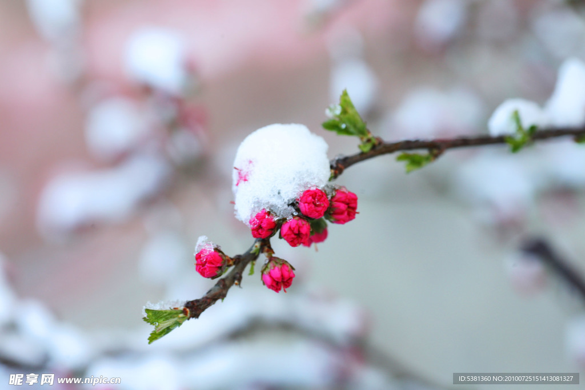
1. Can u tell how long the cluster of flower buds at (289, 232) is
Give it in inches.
2.1 in.
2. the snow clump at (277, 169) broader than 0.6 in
Yes.
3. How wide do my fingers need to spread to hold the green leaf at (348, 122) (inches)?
0.4 in.
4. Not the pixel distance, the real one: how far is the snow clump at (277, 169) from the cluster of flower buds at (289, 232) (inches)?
1.0 in.
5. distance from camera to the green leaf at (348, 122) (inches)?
6.9 in.
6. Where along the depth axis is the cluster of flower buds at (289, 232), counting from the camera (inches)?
5.9 in.
